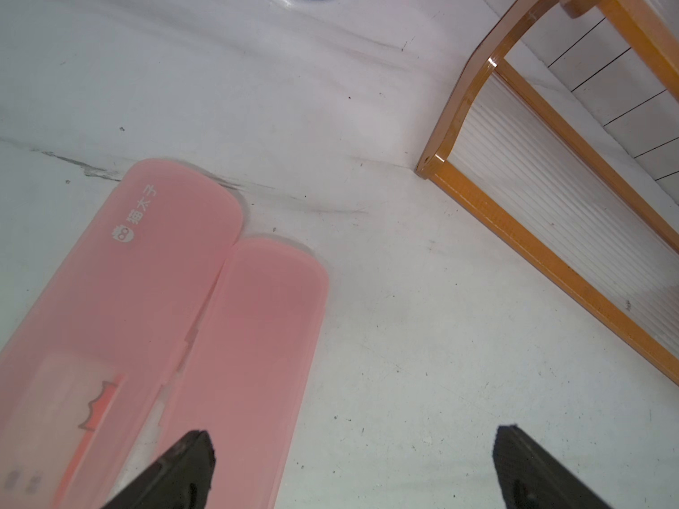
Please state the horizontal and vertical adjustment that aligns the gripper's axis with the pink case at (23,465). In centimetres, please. Left 15.7 centimetres and down 5.9 centimetres
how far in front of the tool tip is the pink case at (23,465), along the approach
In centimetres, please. 3.0 centimetres
